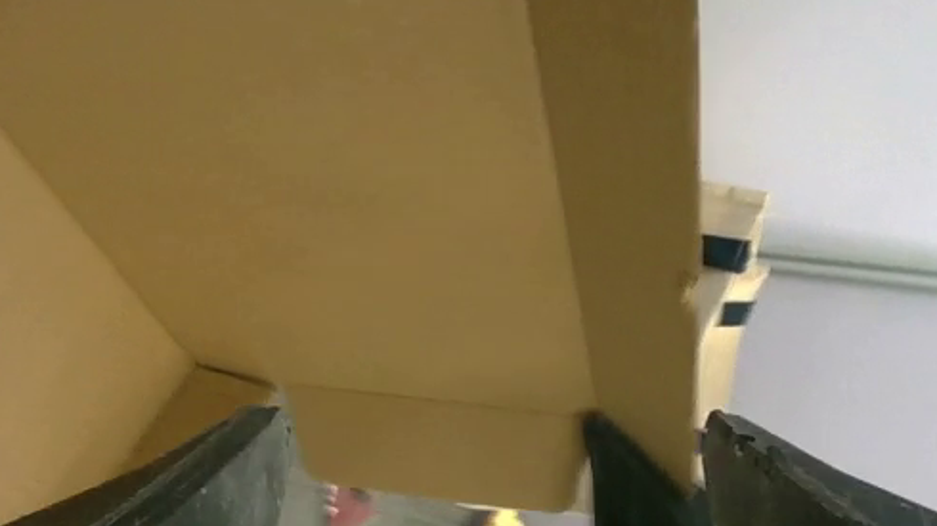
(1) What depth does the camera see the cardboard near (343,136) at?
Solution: About 25.5 cm.
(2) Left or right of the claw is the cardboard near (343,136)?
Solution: My answer: left.
